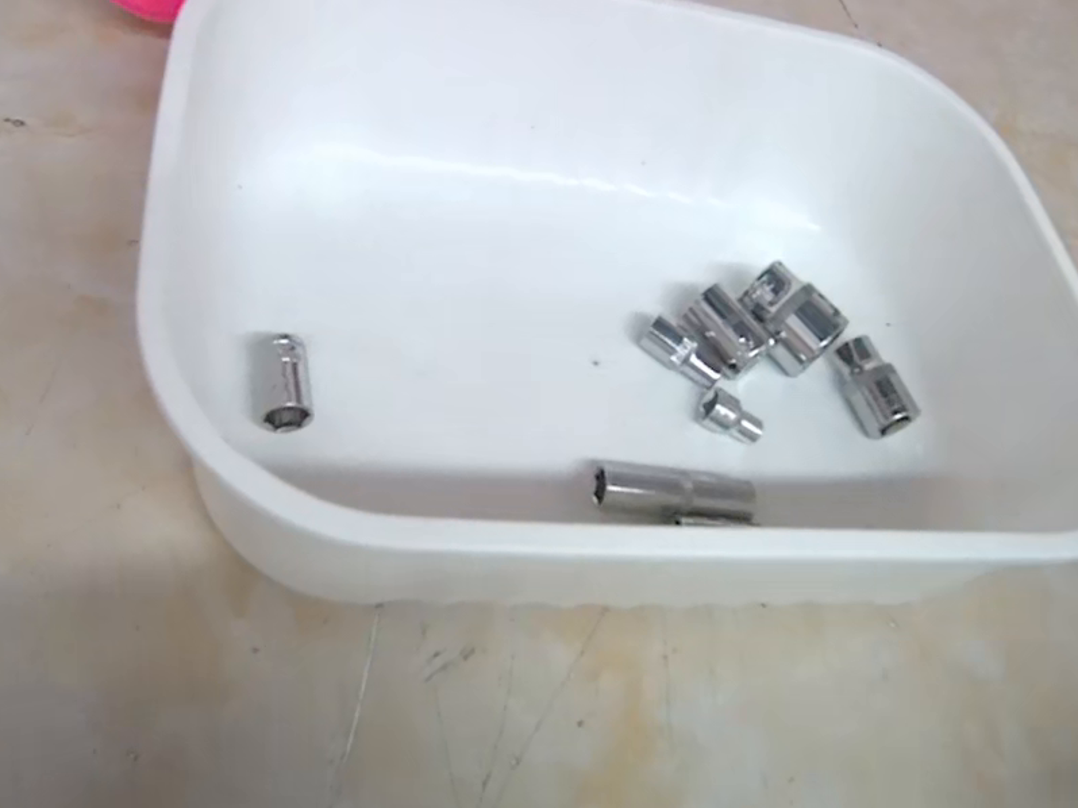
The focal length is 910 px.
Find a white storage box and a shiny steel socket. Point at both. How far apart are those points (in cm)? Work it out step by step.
White storage box: pixel (465, 158), depth ≈ 29.6 cm
Shiny steel socket: pixel (880, 400), depth ≈ 28.5 cm
Gap in the image plane ≈ 14.9 cm
Depth gap = 29.6 - 28.5 = 1.1 cm
Straight-line distance = √(gap in the image plane² + depth gap²) = √(14.9² + 1.1²) = 14.9 cm
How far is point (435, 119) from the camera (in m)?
0.284
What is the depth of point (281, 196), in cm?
27.3
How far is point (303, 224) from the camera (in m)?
0.272
